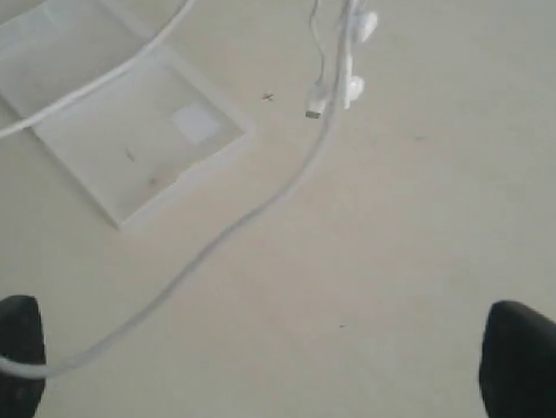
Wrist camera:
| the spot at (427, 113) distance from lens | 404 millimeters. |
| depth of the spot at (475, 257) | 350 millimeters. |
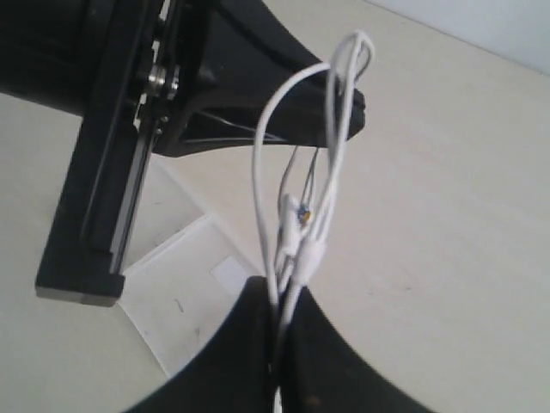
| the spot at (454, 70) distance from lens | 534 millimeters. |
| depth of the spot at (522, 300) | 361 millimeters. |
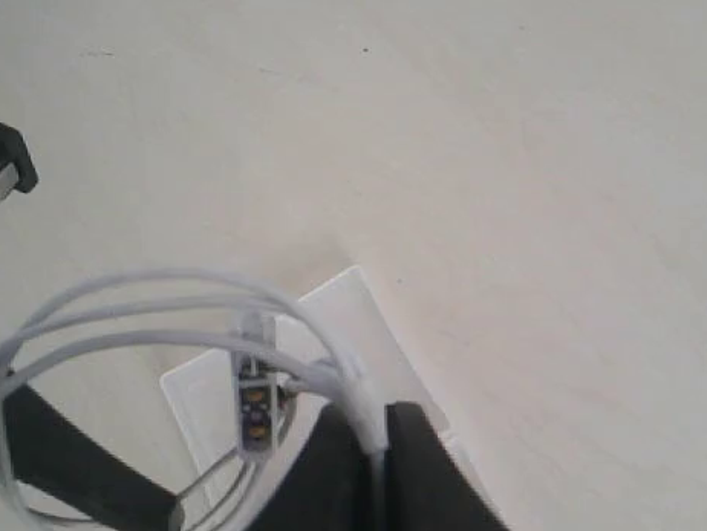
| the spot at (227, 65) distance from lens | 476 millimeters. |
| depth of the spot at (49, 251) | 438 millimeters. |
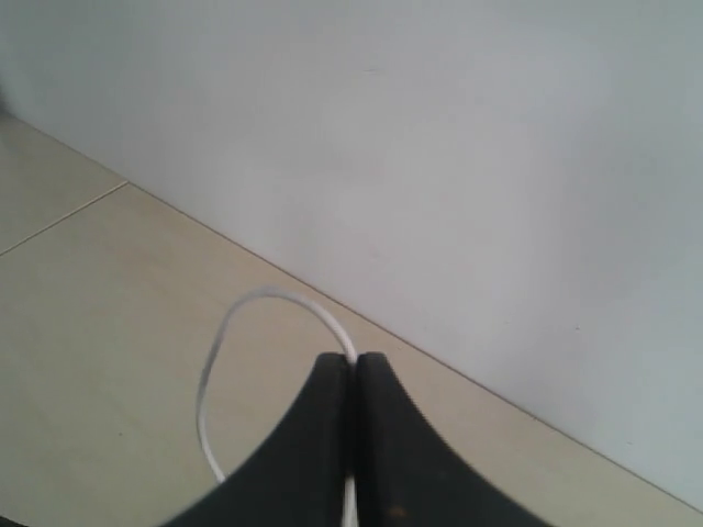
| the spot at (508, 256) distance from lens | 533 millimeters. |
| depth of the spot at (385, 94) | 515 millimeters. |
